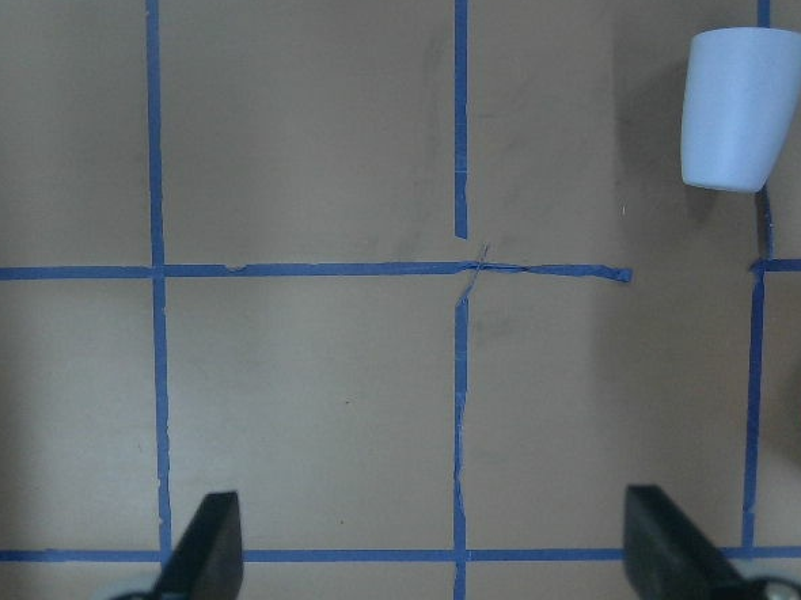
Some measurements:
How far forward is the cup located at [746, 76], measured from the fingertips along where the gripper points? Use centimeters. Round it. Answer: 29 centimetres
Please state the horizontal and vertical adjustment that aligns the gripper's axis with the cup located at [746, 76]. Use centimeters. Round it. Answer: 23 centimetres right; 17 centimetres up
